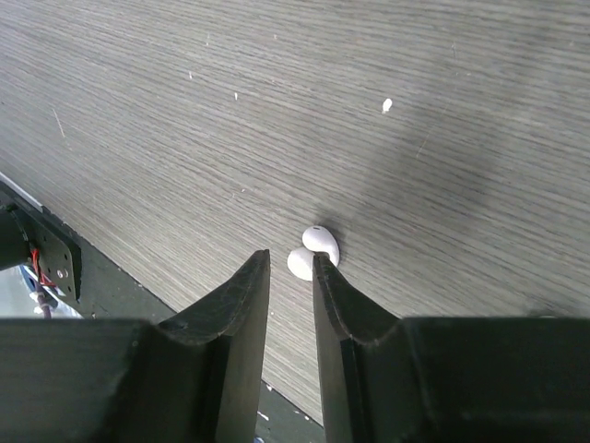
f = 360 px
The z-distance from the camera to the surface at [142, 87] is 222 millimetres.
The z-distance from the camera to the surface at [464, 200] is 137 millimetres.
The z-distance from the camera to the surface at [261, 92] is 174 millimetres.
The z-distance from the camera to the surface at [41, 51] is 276 millimetres.
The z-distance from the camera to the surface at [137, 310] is 309 millimetres.
